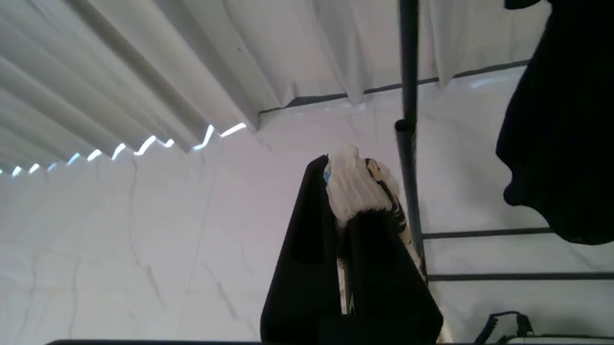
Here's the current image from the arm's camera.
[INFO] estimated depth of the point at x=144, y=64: 1.32m
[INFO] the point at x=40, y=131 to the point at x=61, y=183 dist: 0.33m
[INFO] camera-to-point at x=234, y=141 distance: 1.60m
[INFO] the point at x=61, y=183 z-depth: 1.86m
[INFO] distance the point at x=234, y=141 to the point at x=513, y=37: 1.30m
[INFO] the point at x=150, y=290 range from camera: 1.33m
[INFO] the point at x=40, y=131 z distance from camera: 1.70m
